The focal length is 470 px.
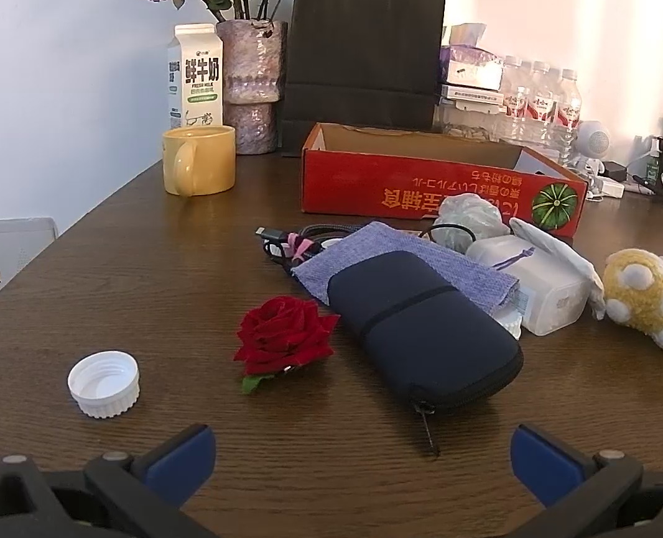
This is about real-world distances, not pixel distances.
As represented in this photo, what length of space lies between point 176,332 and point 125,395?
0.259 ft

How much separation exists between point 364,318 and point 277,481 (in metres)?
0.114

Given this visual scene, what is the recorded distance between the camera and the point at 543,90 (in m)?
0.817

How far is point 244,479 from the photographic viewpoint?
7.53 inches

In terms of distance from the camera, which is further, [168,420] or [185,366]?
[185,366]

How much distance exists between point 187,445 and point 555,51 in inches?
38.83

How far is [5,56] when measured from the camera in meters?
0.786

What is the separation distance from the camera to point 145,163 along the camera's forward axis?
910 mm

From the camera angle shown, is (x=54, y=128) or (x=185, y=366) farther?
(x=54, y=128)

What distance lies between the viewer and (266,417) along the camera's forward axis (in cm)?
23.0

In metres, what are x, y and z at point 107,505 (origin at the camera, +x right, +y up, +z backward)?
(-0.044, -0.044, -0.073)

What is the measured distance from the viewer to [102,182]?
0.924 metres

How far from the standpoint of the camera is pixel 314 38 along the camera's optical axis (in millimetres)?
715

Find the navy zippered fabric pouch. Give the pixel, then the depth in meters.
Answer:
(421, 328), 0.254 meters

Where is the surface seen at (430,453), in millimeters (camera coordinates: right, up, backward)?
(48, -89, -209)

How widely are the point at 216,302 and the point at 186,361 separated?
0.232 ft

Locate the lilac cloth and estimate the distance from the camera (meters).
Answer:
(370, 238), 0.374 meters

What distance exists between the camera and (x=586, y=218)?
1.947ft

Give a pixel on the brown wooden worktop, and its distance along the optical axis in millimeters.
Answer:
(181, 284), 355 millimeters

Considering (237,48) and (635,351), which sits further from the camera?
(237,48)
